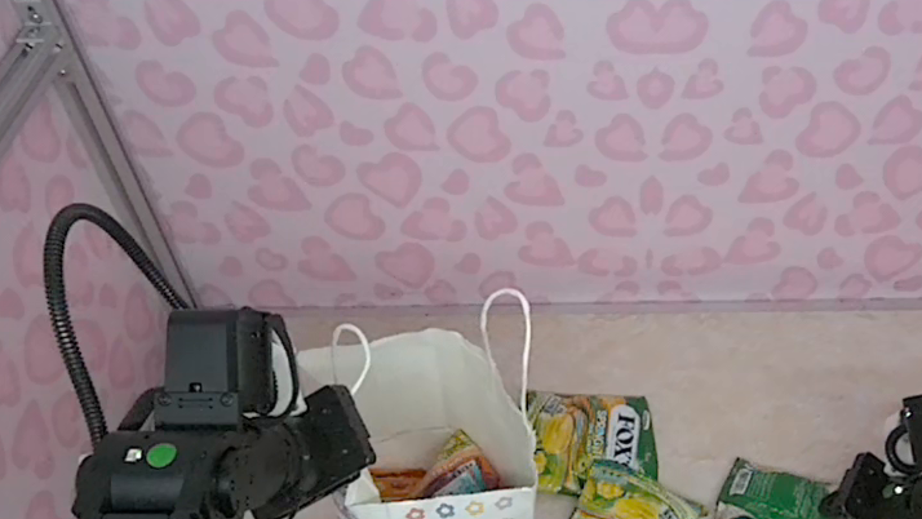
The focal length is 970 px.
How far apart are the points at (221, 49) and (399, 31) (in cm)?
18.5
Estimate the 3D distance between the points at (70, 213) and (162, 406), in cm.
12.7
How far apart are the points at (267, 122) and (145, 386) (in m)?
0.367
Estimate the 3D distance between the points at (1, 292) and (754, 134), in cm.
77.5
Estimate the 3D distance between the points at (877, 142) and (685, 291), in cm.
29.9
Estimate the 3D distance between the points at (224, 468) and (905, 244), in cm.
92.5
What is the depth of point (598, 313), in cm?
122.6
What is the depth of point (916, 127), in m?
1.078
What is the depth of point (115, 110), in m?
1.034
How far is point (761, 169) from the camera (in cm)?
111.3
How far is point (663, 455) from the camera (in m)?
1.088
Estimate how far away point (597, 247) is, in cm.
119.9
